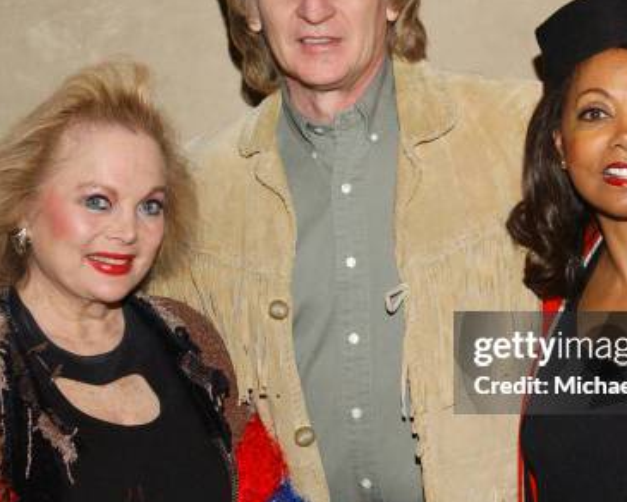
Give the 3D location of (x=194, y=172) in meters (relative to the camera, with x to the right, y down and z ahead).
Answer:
(-0.30, -0.20, 2.95)

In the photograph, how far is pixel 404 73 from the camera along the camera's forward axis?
287 centimetres

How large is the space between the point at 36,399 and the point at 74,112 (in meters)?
0.61

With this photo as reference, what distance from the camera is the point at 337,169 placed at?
9.16ft

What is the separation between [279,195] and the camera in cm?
281

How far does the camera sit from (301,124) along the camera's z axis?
9.36ft

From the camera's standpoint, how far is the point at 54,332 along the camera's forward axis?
2431mm

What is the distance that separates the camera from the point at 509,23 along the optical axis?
10.3ft

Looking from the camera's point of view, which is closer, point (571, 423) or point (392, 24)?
point (571, 423)

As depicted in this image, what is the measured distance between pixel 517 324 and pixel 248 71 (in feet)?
3.20

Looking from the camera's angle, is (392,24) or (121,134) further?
(392,24)

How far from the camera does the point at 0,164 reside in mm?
2413

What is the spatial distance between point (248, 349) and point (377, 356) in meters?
0.32

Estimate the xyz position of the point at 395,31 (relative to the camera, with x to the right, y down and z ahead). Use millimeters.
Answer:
(210, -557, 2891)

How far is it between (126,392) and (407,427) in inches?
27.2

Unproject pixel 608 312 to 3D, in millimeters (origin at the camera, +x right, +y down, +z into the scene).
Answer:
(654, 135, 2511)

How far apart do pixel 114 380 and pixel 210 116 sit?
3.45 feet

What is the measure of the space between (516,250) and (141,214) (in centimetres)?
91

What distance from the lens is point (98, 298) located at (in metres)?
2.38

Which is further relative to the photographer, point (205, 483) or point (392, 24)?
point (392, 24)

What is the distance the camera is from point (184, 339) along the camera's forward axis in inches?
103
